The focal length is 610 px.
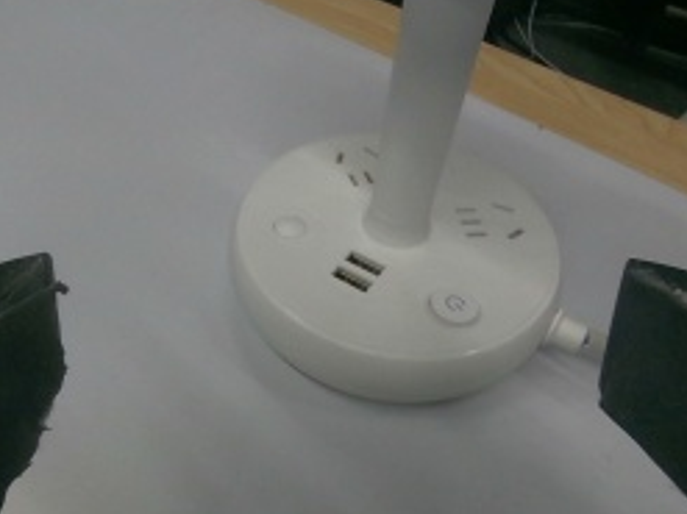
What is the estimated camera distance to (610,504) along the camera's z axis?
192 millimetres

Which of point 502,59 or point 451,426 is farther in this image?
point 502,59

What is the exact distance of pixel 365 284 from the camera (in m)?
0.202

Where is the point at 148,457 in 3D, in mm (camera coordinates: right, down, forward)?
(-61, 62, 182)

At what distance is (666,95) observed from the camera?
1.701 m

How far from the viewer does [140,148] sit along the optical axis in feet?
0.930

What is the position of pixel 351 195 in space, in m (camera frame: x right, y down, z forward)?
(0.002, -0.023, 0.230)

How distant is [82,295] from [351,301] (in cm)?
10.5

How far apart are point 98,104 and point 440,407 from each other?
22.9 cm

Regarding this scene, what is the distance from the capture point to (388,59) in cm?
36.3

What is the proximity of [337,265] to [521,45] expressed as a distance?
69.85 inches

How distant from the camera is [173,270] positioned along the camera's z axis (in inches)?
9.20

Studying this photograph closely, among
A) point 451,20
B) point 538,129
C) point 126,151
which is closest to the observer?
point 451,20

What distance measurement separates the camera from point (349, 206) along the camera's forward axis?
0.741 ft

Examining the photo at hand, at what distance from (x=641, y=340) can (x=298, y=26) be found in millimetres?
344

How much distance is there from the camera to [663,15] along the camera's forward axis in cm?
175.6

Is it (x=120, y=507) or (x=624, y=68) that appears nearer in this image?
(x=120, y=507)

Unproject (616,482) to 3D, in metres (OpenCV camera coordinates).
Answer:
(0.083, 0.069, 0.198)

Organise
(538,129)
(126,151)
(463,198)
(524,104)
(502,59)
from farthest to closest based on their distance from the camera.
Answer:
(502,59) > (524,104) > (538,129) > (126,151) > (463,198)

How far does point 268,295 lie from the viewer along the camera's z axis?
195mm

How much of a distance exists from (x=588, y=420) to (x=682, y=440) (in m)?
0.140

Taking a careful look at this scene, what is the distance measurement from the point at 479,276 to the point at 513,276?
0.037 feet

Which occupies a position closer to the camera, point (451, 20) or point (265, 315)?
point (451, 20)
